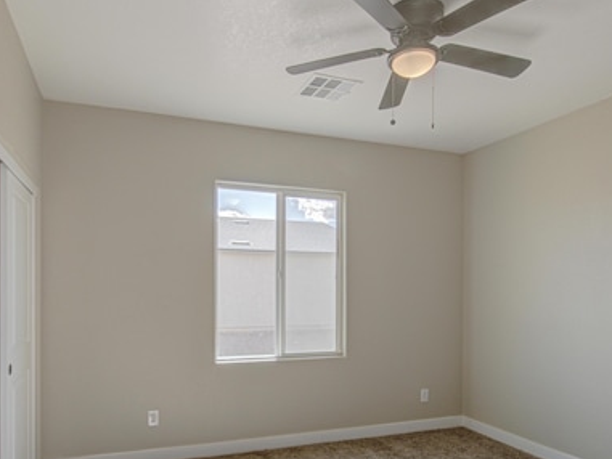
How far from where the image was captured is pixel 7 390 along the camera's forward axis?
8.15ft

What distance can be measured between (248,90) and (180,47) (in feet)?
2.31

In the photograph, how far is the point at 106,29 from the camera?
2557mm

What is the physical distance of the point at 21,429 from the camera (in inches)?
111

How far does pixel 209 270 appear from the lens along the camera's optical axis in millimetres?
3901

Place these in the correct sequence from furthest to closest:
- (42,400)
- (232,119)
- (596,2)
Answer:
(232,119)
(42,400)
(596,2)

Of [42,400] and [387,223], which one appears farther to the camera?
[387,223]

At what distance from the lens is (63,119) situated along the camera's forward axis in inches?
139

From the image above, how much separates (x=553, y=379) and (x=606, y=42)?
2.54 metres

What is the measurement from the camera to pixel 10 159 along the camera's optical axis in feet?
7.96

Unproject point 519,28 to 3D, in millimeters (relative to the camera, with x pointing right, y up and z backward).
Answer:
(1121, 1062, -2629)

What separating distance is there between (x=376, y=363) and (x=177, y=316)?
194 centimetres

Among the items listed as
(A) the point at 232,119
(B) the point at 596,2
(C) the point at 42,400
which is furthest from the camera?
(A) the point at 232,119

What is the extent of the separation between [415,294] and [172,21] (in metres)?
3.35

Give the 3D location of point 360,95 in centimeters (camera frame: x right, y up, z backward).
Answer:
(38, 97, -349)

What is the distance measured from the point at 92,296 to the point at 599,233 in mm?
3865

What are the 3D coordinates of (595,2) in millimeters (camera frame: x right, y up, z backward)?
(1381, 1088, -2419)

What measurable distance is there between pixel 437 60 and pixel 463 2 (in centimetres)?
37

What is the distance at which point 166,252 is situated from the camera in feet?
12.4

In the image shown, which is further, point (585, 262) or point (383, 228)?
point (383, 228)

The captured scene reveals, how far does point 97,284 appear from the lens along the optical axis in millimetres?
3543

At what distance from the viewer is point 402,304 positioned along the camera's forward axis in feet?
15.3

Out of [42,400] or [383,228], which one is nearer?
[42,400]
